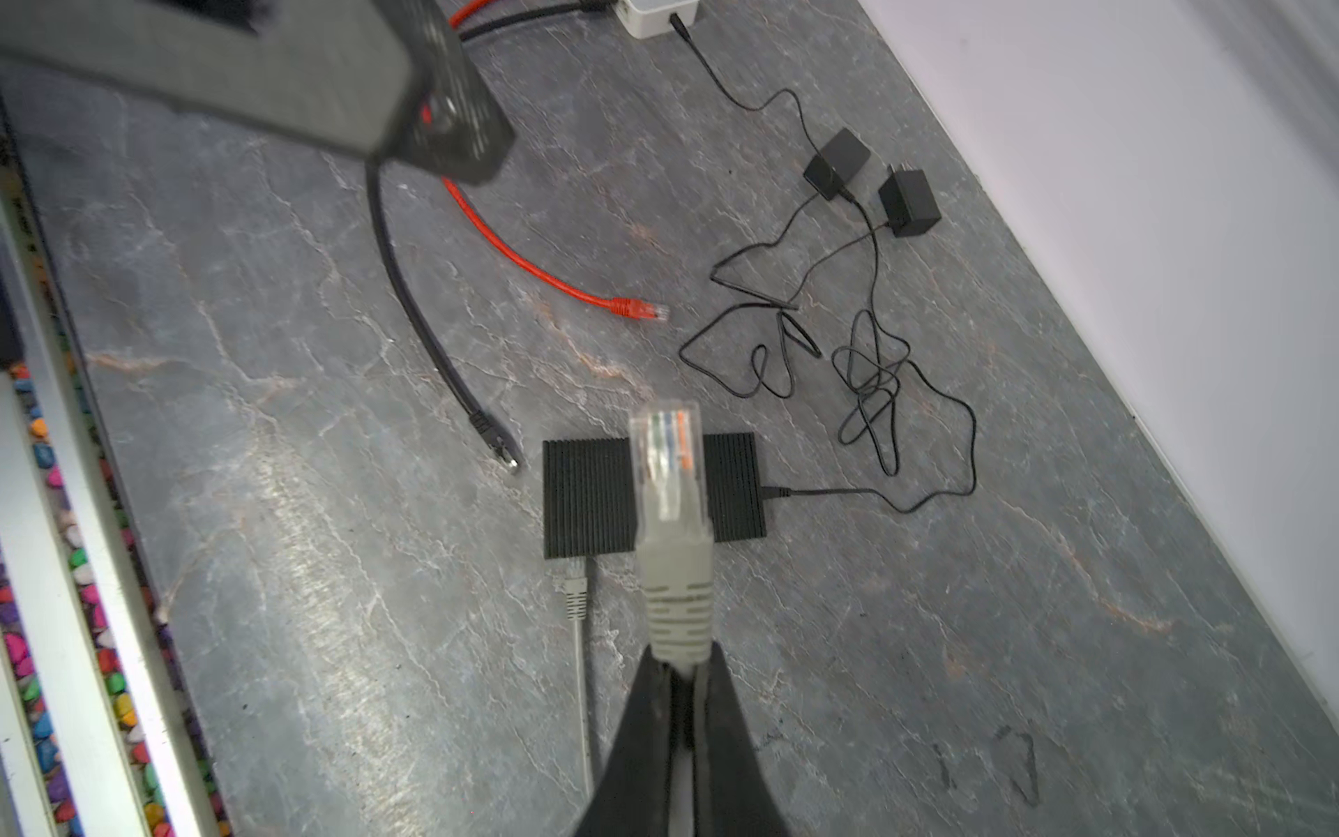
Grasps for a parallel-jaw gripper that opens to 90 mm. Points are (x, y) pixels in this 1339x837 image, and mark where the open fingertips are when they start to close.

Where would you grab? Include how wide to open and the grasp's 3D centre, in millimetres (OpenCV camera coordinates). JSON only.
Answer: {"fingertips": [[549, 612], [602, 607]], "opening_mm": 32, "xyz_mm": [-61, 119, 286]}

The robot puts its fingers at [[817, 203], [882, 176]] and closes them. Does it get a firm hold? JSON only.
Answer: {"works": false, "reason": "slips"}

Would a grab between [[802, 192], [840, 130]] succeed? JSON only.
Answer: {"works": true}

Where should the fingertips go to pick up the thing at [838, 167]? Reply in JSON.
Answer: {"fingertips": [[810, 149], [858, 190]]}

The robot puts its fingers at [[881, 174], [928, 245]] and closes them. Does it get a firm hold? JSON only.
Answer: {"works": true}

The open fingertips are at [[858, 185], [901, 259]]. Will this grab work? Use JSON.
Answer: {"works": false, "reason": "misses"}

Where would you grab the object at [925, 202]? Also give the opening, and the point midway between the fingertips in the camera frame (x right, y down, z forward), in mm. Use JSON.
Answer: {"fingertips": [[876, 182], [931, 236]], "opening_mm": 70, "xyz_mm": [213, -168, 440]}

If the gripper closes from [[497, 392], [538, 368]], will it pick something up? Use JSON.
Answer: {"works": false, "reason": "misses"}

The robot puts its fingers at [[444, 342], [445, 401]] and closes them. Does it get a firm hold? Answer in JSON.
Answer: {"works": false, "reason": "slips"}

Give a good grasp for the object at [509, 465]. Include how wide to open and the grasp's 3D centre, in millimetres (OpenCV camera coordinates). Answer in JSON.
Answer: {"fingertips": [[440, 411], [483, 384]], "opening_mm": 30, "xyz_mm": [-140, -3, 306]}

